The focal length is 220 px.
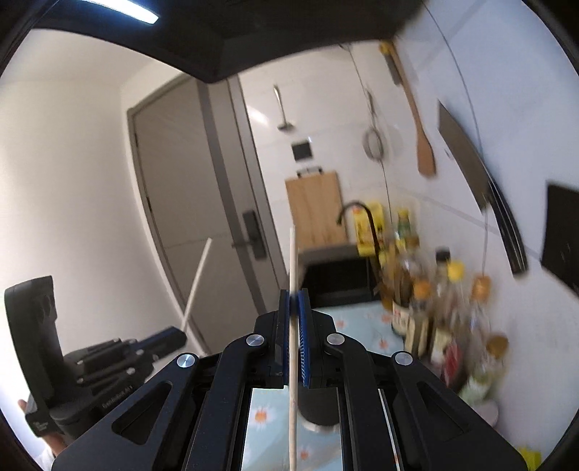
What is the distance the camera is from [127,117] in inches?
44.70

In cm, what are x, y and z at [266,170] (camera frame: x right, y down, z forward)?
(-11.3, -35.3, 108.9)

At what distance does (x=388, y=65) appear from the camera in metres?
0.378

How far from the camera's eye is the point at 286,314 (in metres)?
0.098

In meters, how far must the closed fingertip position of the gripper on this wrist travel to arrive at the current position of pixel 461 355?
0.331

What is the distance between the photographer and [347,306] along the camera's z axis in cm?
67.8

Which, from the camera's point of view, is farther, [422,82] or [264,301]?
[264,301]

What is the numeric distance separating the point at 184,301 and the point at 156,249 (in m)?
0.444

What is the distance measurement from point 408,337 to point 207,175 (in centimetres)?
121.2

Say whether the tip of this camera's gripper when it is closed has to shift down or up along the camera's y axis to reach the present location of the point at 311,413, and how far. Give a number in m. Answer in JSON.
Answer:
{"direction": "down", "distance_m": 0.266}

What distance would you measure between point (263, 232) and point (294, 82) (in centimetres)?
81.5

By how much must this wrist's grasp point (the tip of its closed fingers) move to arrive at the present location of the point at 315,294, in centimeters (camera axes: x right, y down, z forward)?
(13.2, 23.2, 97.9)

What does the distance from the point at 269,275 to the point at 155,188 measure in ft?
3.157

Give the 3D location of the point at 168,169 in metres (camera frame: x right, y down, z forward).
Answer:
(-0.768, -0.450, 1.218)

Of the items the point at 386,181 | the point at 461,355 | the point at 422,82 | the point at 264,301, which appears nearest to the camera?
the point at 461,355

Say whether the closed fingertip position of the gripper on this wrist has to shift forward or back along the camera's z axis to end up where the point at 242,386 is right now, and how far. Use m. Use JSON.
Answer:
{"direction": "back", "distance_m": 0.073}

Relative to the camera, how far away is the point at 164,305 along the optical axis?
4.740ft

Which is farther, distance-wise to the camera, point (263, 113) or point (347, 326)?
point (263, 113)

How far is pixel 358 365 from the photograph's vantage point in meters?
0.063

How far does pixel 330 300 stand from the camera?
3.474 feet

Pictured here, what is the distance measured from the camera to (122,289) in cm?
112.3

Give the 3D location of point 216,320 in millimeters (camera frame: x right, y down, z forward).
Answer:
(-537, 586, 1517)

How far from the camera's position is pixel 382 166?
0.961 meters

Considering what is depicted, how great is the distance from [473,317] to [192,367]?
355 mm

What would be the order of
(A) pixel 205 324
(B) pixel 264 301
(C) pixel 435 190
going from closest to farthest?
(C) pixel 435 190
(B) pixel 264 301
(A) pixel 205 324

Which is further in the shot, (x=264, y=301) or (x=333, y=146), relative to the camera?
(x=264, y=301)

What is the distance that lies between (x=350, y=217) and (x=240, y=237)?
610mm
